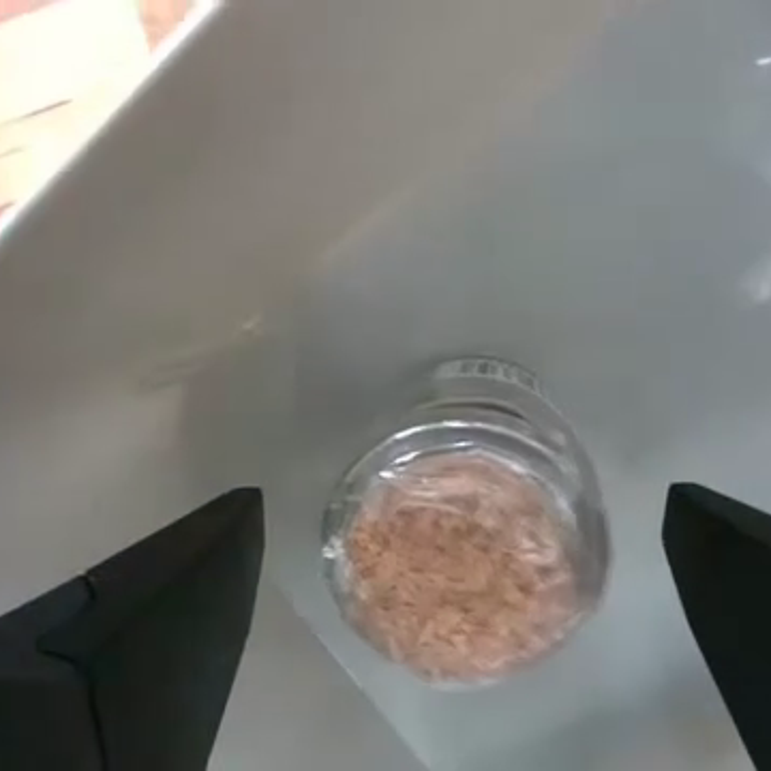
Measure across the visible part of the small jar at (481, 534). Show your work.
Actual size ≈ 3.5 cm
Opposite edges: (377, 445), (582, 620)
Size in the image = √((582 - 377)² + (620 - 445)²) = 270 px
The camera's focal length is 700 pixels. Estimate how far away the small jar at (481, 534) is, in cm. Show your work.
Depth = focal length · actual size / size in the image = 700 · 3.5 / 270 = 9.1 cm
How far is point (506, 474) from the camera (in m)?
0.089
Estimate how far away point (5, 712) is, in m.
0.049
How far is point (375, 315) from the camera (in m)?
0.144
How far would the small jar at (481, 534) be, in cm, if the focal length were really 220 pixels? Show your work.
Depth = focal length · actual size / size in the image = 220 · 3.5 / 270 = 2.9 cm
